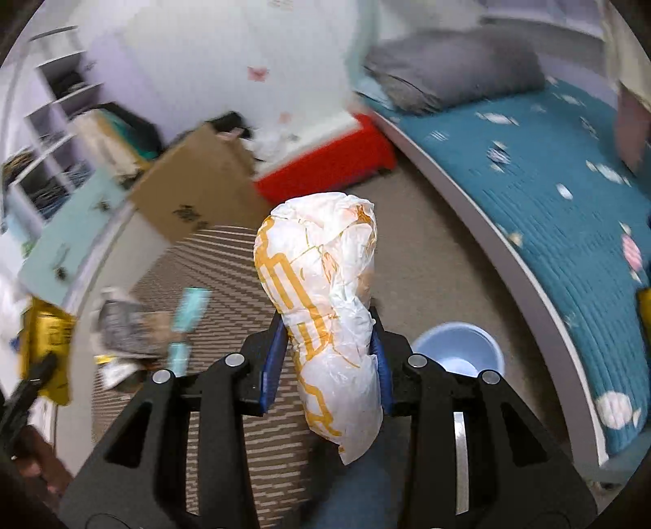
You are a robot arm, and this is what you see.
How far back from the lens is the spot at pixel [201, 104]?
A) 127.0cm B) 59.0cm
A
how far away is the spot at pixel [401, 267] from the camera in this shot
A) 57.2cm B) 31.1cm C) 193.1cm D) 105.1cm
D
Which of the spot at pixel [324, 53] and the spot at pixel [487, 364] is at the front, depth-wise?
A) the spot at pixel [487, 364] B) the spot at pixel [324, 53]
A
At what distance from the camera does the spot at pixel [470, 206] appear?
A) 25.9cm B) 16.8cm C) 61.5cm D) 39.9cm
C
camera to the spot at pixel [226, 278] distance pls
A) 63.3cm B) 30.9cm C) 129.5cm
B
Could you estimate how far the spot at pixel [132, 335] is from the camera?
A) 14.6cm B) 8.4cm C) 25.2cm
C
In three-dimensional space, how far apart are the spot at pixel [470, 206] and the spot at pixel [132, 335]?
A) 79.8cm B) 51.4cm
A
